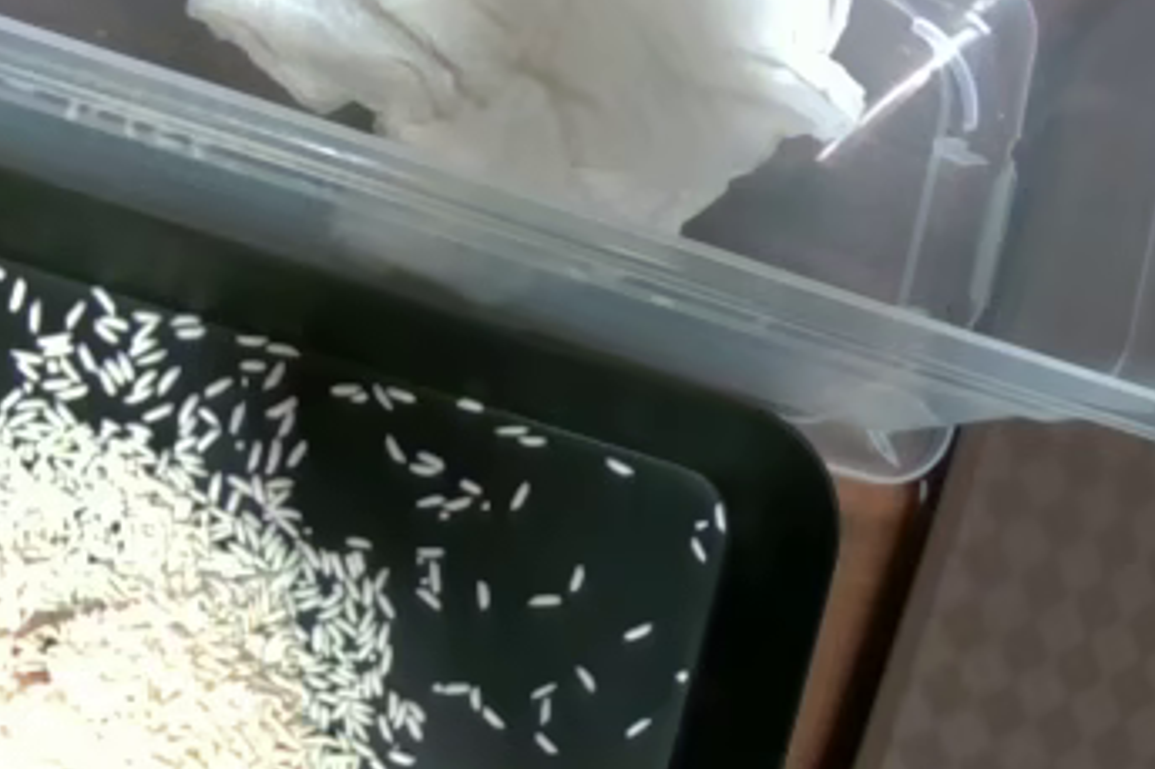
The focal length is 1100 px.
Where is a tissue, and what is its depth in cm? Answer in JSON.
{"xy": [589, 55], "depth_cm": 23.5}
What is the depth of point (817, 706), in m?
0.27
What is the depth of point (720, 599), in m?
0.27
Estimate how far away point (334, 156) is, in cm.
14.9
